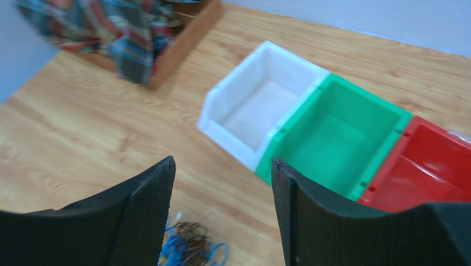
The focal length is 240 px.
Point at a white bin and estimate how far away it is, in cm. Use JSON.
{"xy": [259, 95], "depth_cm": 44.2}
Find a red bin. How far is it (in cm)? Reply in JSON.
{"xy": [422, 175], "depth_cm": 34.1}
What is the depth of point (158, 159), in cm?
40.3
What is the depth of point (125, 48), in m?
0.388
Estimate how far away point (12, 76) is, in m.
0.532
